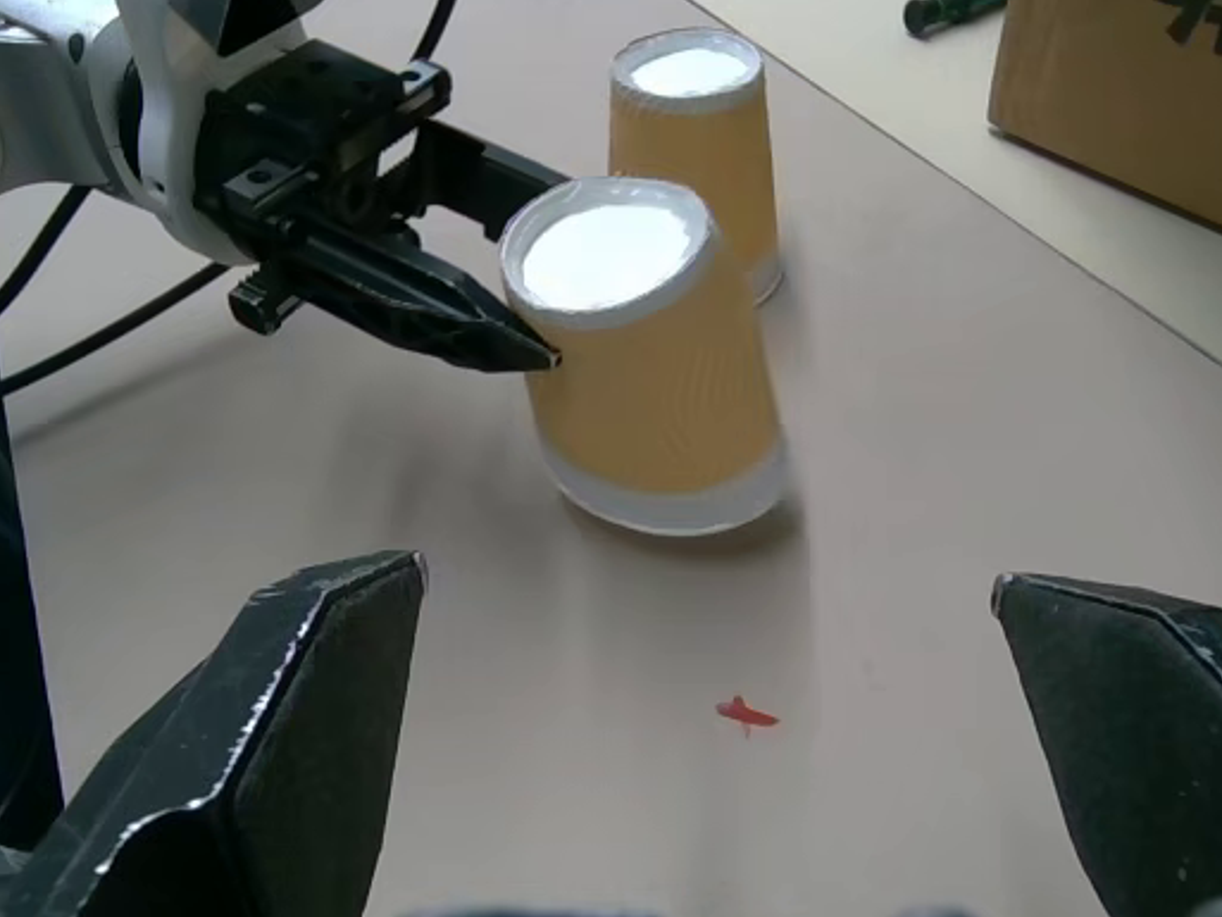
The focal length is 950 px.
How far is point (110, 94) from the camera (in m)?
0.244
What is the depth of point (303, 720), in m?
0.067
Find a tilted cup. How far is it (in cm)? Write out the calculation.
Position in the image: (646, 363)
Edges: (601, 178), (686, 537)
Span in the image = sqrt((686 - 601)**2 + (537 - 178)**2) = 369 px
Real span ~ 10.1 cm
Distance = focal length * real span / span in the image = 950 * 10.1 / 369 = 26.0 cm
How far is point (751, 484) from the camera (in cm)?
27.3
